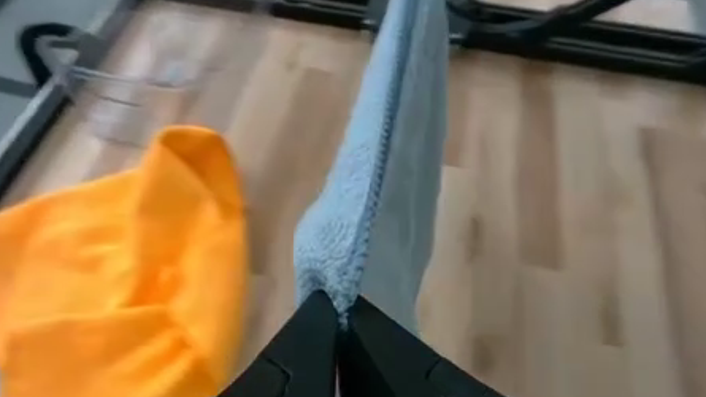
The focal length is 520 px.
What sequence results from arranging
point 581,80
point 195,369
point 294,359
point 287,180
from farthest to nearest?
point 581,80
point 287,180
point 195,369
point 294,359

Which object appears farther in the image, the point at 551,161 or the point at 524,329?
the point at 551,161

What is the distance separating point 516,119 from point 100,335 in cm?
47.9

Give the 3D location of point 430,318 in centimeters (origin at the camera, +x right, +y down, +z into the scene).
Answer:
(6.5, 10.3, 44.3)

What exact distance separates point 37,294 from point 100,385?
0.350ft

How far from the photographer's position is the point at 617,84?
653 mm

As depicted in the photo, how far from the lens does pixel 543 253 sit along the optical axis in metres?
0.496

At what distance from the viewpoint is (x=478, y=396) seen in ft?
0.210

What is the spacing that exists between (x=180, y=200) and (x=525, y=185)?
0.343 meters

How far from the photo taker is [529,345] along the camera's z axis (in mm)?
438

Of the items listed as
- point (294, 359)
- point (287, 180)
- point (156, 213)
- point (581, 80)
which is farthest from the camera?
point (581, 80)

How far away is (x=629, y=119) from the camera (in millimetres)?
618

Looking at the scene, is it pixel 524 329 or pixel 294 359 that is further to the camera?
pixel 524 329

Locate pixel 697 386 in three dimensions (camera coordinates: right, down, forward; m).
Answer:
(0.275, 0.152, 0.433)

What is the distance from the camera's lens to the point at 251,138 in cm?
54.8

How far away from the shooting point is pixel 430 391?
0.064m

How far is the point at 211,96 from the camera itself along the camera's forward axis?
0.581 metres

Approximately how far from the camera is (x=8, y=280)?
416mm

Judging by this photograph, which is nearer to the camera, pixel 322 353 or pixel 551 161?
pixel 322 353

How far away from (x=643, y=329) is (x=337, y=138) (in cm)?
33.3

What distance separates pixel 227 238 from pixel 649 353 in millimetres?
367

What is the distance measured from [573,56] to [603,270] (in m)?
0.295

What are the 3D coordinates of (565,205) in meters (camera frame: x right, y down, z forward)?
(0.209, 0.008, 0.533)
